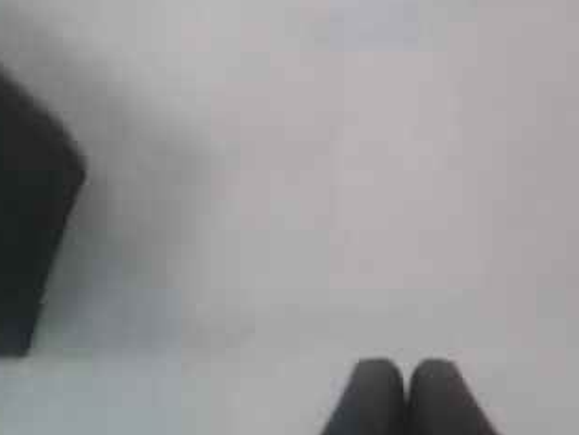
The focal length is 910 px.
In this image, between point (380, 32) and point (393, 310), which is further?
point (380, 32)

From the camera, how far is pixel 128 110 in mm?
431

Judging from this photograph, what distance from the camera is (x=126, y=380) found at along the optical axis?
0.344 metres

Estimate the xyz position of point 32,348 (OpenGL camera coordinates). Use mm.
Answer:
(-96, -49, -360)

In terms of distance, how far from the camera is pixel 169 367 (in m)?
0.345

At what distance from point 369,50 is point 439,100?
0.048 metres

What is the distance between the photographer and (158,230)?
385mm

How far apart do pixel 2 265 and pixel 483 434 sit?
292 millimetres

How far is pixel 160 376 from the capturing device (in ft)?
1.126

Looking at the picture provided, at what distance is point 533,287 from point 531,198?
0.141 feet

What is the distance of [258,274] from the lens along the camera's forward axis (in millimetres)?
363

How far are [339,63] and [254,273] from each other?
0.399 ft

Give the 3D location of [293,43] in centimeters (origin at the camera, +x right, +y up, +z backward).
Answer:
(0.2, 8.5, -44.3)

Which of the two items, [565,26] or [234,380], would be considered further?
[565,26]

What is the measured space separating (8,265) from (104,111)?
0.334ft

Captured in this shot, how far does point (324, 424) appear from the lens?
320 millimetres

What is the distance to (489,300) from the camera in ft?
1.108

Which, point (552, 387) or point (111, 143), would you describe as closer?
point (552, 387)

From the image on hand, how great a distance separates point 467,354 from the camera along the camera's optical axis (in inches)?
12.81

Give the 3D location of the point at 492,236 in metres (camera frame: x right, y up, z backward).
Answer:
(0.081, -0.007, -0.356)

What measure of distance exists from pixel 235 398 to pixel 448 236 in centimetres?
10.4
